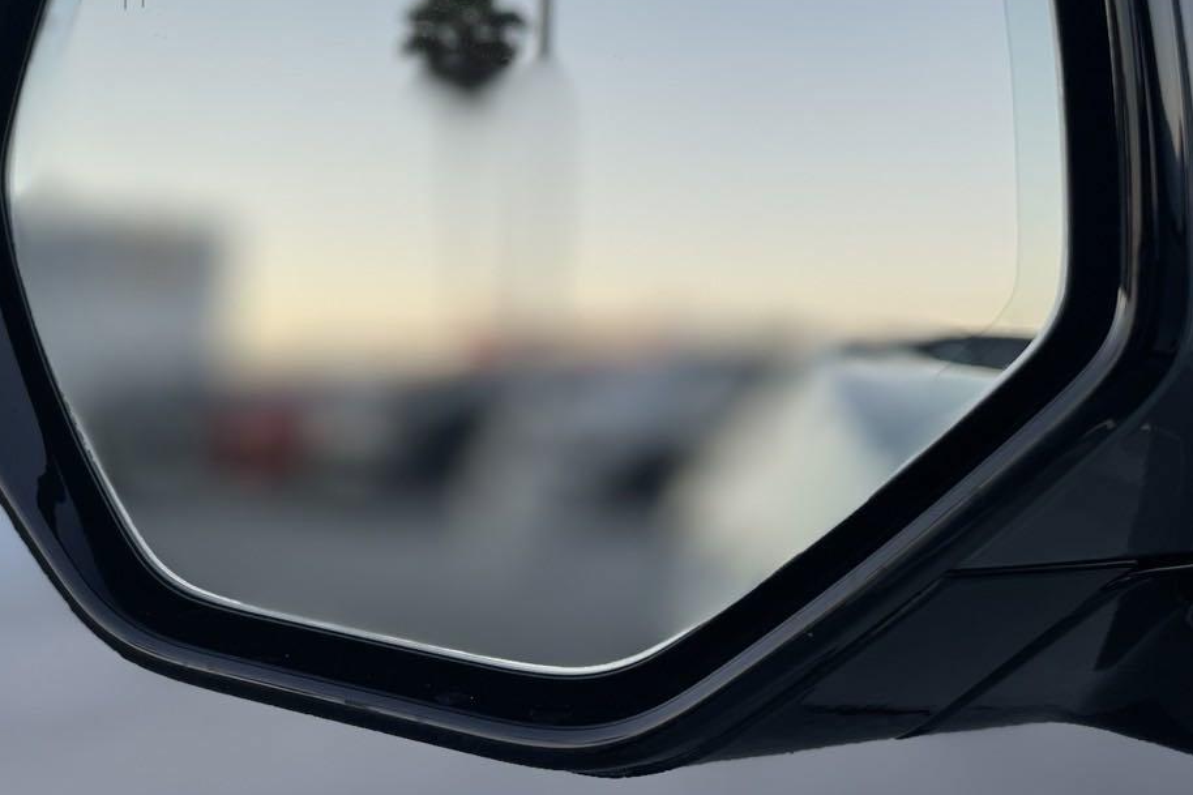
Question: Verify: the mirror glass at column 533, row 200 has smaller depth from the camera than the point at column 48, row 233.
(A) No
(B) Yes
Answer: B

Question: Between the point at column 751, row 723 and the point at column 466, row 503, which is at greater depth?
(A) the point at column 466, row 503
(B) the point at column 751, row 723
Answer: A

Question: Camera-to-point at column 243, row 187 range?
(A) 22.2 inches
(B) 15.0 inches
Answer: A

